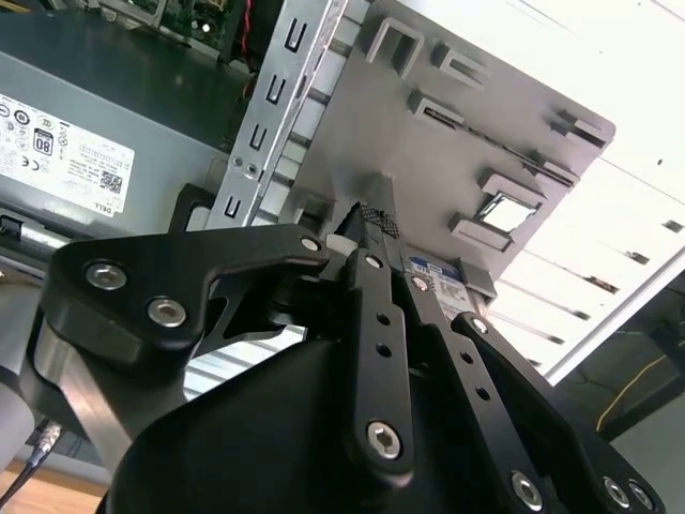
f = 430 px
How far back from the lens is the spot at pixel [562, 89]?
32.8 centimeters.
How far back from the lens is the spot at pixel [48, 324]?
7.3 centimeters.
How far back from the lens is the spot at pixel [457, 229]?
37.8 centimeters.
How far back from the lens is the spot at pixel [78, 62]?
20.9 centimeters.
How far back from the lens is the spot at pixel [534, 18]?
30.4 centimeters.
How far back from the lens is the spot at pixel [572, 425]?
9.5 centimeters.
